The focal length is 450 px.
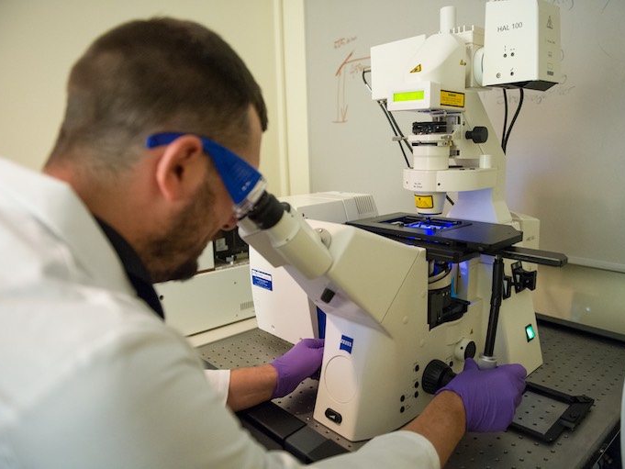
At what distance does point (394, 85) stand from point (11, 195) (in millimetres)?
923

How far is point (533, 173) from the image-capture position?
4.99ft

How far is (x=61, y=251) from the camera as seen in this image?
1.55 ft

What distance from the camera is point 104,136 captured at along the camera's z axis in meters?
0.58

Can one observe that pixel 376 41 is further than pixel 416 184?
Yes

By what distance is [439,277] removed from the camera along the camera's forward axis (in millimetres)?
992

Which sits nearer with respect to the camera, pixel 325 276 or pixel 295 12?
pixel 325 276

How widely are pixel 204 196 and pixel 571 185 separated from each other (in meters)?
1.28

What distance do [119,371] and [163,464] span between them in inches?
4.5

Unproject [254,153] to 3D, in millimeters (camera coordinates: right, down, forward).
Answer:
(-92, -129, 716)

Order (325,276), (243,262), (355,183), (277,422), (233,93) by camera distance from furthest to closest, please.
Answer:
(355,183) → (243,262) → (277,422) → (325,276) → (233,93)

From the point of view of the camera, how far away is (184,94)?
1.93 feet

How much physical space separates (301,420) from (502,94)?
1298 mm

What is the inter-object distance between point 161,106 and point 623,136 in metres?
1.35

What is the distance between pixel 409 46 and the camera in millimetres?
1129

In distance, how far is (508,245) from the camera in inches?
39.0

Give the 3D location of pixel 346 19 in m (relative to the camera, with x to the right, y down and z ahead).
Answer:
(0.16, -1.03, 2.13)

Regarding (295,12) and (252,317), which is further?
(295,12)

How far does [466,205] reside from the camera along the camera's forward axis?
4.20 feet

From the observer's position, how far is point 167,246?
0.66 meters

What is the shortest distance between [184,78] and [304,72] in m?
1.94

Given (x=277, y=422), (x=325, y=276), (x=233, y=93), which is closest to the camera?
(x=233, y=93)

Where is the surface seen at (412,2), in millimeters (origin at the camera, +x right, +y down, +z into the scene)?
(416, -964, 1836)
